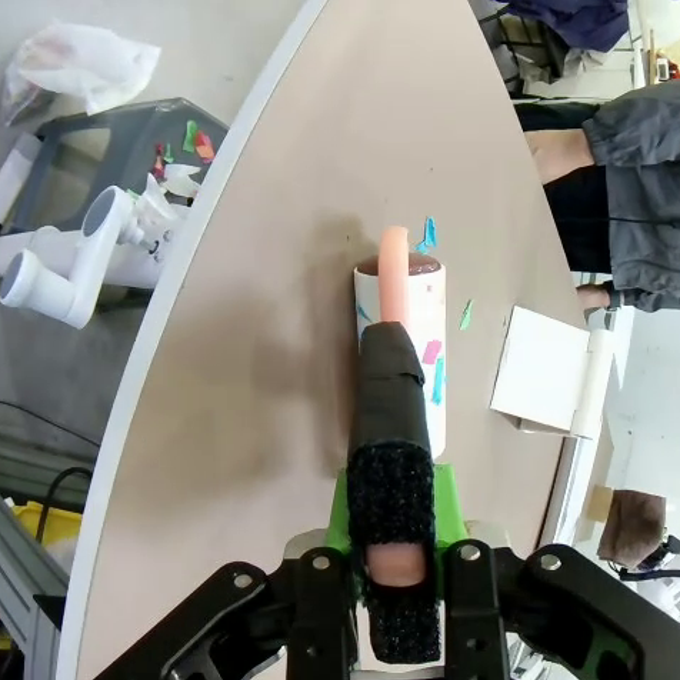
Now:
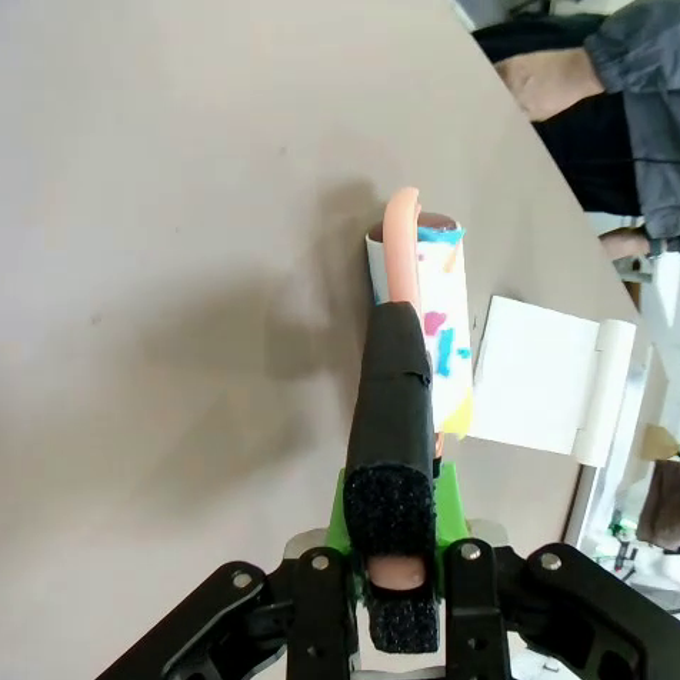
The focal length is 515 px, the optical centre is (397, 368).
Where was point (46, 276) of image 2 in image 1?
[329, 199]
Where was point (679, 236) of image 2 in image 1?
[637, 289]
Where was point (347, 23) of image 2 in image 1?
[463, 95]
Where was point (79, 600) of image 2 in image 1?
[289, 438]
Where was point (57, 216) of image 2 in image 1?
[339, 166]
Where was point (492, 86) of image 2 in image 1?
[524, 152]
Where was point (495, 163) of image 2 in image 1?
[522, 208]
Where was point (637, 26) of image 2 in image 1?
[625, 115]
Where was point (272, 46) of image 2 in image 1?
[432, 102]
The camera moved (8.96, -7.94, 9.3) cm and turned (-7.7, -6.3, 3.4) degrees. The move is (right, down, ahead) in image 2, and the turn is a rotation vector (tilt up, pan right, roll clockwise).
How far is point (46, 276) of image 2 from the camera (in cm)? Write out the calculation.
Same point in image 1: (329, 199)
Lens distortion: too large to triangulate
Estimated depth: about 12.4 cm
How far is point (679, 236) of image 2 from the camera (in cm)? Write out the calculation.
Same point in image 1: (637, 289)
Lens distortion: too large to triangulate
Estimated depth: about 63.6 cm
